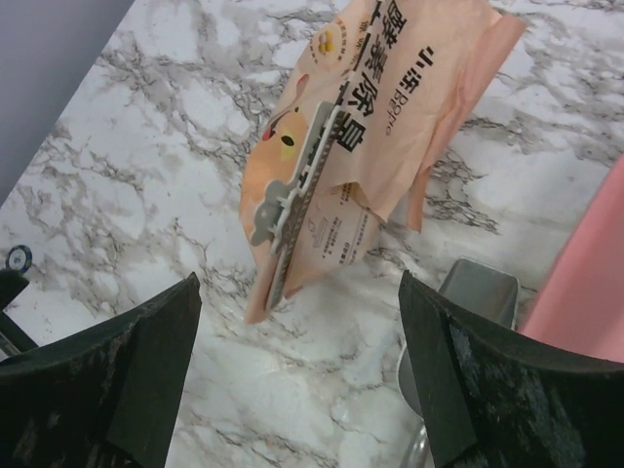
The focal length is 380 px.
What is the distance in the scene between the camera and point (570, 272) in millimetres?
256

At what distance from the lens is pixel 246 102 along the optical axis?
446 mm

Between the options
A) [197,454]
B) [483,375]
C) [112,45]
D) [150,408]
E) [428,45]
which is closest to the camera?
[483,375]

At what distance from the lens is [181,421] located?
394 mm

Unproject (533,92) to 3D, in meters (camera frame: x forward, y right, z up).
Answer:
(0.368, 0.213, 0.140)

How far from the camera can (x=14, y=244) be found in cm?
49.3

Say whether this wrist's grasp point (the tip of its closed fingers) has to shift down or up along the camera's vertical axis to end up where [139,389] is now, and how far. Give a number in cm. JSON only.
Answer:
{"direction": "down", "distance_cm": 1.9}

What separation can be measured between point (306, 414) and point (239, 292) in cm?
13.9

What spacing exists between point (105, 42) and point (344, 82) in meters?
0.458

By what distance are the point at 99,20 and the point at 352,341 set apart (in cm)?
54.4

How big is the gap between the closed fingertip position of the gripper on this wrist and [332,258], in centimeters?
15.3

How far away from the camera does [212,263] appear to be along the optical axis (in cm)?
41.8

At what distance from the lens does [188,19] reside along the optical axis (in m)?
0.491

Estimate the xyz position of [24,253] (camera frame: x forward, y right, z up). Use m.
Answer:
(0.486, -0.373, -0.022)

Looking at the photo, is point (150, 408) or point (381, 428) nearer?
point (150, 408)

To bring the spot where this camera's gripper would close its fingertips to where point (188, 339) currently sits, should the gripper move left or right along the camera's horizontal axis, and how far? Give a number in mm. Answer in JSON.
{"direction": "left", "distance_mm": 38}

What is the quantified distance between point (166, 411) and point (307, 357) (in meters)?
0.272

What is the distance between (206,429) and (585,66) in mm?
515

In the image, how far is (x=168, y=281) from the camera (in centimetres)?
42.8

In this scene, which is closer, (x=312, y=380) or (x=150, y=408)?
(x=150, y=408)

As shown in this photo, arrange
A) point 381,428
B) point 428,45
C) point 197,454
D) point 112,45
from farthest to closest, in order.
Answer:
point 112,45, point 197,454, point 381,428, point 428,45

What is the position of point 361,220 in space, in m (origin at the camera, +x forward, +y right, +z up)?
(0.309, 0.037, 0.012)

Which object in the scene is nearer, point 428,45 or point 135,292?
point 428,45

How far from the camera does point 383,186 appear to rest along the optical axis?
0.291 metres

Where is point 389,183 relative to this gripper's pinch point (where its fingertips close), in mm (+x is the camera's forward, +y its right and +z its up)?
(146, 64, 60)

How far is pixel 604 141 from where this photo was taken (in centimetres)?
34.5

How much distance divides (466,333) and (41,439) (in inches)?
3.38
